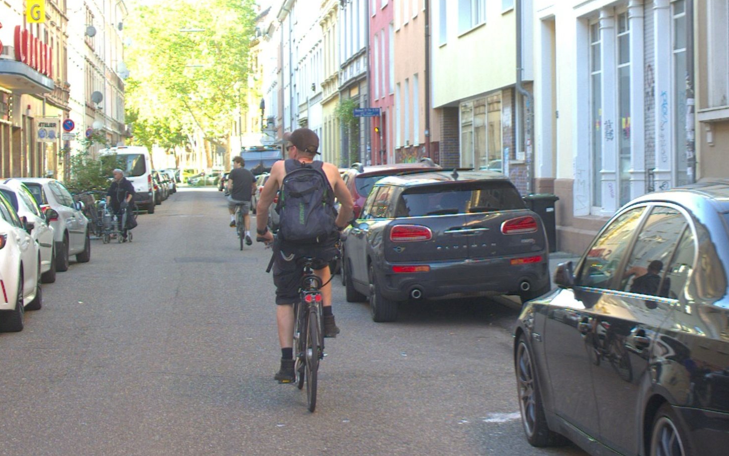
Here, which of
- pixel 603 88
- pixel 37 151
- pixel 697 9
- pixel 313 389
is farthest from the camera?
pixel 37 151

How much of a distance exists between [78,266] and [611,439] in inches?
743

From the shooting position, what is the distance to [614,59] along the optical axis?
2619 cm

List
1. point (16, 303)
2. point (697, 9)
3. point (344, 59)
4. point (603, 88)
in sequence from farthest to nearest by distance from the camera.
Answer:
point (344, 59)
point (603, 88)
point (697, 9)
point (16, 303)

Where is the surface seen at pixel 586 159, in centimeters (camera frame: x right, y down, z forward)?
(345, -106, 2655)

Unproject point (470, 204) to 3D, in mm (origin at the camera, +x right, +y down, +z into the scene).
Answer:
(1041, -231, 16736)

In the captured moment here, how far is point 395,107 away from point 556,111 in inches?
914

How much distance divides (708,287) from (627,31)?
18302 millimetres

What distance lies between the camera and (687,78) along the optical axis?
70.9 feet

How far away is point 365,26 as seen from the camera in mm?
64494

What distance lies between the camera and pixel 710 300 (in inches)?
256

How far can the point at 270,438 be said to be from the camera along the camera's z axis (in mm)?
9754

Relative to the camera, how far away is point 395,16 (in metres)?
53.8

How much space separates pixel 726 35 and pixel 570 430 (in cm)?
1103

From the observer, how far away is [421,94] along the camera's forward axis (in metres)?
45.9

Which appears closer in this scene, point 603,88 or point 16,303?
point 16,303

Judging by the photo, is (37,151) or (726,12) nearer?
(726,12)

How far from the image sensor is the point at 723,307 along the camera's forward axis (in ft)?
21.1

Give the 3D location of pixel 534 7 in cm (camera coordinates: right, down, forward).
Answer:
(293, -378, 2944)

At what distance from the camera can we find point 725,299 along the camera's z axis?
6.38m

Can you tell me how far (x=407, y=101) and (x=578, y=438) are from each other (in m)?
42.0

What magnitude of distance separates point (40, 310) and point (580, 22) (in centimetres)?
1160

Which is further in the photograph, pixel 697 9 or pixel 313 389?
pixel 697 9
